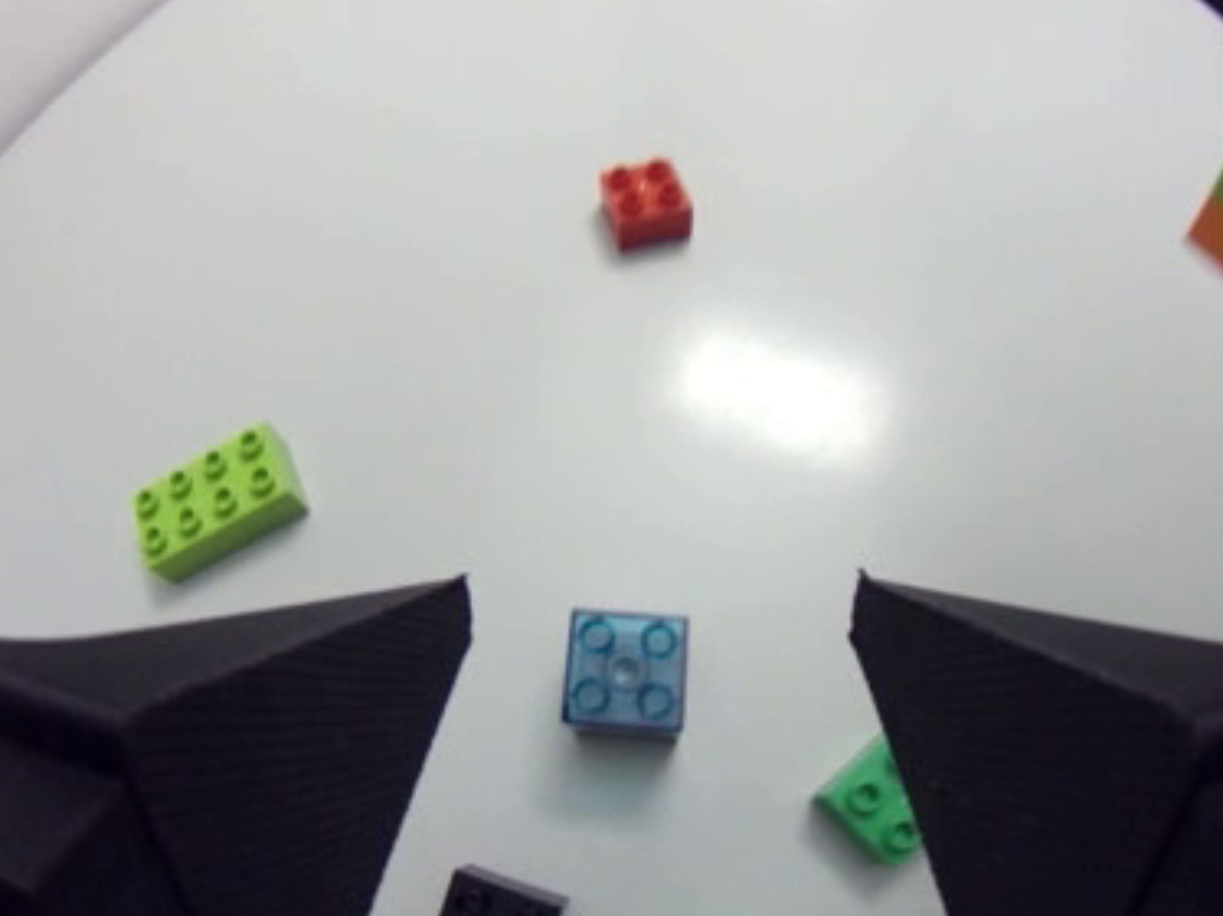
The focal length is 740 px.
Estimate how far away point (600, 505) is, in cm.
24.6
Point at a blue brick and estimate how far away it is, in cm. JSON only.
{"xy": [629, 675], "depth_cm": 18.1}
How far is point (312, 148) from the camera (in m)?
0.342
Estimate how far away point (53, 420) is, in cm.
25.8
